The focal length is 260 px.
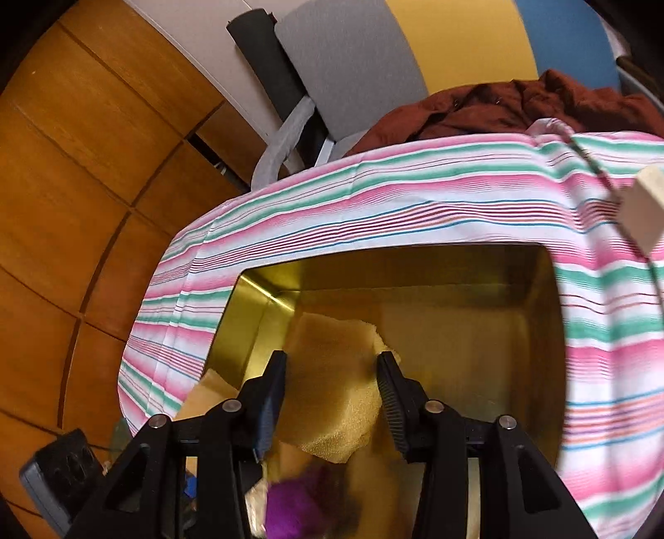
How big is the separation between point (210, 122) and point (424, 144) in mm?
1041

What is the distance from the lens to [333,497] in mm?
150

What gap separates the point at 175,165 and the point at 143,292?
492 millimetres

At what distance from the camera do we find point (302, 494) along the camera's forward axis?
5.33 inches

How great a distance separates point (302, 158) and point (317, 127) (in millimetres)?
177

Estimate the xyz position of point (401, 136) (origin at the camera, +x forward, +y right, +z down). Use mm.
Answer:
(426, 141, -307)

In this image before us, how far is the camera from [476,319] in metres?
0.164

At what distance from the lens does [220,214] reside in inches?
19.57

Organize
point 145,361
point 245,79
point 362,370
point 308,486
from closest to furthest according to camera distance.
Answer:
1. point 362,370
2. point 308,486
3. point 145,361
4. point 245,79

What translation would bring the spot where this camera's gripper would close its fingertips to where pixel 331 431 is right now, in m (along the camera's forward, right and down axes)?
(-0.034, -0.001, 0.022)

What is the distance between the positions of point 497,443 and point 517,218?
198 millimetres

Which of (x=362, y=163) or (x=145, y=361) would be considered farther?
(x=145, y=361)

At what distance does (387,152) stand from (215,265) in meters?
0.325

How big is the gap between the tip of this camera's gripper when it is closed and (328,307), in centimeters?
11.0

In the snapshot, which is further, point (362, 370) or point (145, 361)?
point (145, 361)

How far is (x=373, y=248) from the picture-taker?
0.573 ft

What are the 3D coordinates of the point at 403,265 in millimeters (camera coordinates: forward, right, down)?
(180, 53, -19)

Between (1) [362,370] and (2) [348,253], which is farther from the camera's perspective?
(2) [348,253]

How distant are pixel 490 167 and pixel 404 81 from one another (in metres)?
0.595

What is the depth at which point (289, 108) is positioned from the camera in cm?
80.5

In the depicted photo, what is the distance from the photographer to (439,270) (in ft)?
0.569

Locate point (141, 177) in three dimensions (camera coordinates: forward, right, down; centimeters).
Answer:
(64.1, -65.6, -39.4)

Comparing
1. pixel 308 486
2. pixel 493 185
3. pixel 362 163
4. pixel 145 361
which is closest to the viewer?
pixel 308 486

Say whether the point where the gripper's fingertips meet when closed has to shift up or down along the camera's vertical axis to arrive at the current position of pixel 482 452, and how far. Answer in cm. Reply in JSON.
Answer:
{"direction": "down", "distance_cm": 1.7}

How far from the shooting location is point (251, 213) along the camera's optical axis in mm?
410

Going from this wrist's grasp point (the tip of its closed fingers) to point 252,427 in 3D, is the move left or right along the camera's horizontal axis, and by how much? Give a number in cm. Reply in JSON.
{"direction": "left", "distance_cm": 2.6}

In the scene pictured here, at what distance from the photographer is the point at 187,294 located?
0.411m
